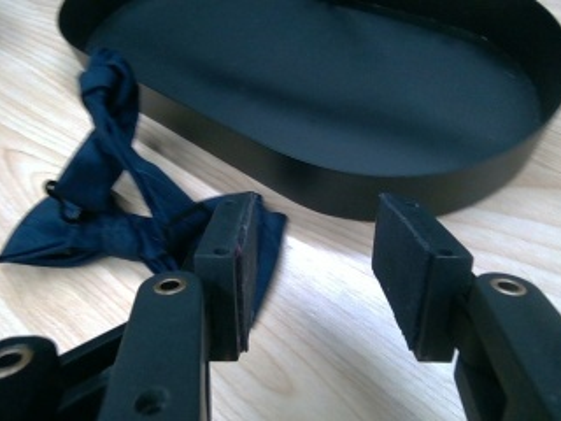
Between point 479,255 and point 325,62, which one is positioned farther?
point 325,62

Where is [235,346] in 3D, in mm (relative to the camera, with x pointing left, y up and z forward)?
(9, -27, 77)

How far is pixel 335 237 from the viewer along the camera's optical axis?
0.506 ft

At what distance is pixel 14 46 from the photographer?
28.1cm

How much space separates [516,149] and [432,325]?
0.09m

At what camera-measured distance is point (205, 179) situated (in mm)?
181

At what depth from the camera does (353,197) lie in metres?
0.14

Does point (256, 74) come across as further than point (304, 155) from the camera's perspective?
Yes

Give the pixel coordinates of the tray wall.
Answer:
[404,188]

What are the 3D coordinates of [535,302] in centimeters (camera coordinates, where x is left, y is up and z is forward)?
(-4.3, -1.5, 6.3)

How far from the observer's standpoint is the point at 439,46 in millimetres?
213

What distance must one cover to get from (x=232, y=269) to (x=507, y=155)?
109 mm

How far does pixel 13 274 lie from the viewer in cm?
16.4

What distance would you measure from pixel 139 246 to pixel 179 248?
0.02m

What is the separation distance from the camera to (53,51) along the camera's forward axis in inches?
10.60

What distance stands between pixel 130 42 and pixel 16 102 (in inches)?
3.18

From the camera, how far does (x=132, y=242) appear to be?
0.15 metres

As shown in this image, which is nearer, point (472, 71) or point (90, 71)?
point (90, 71)
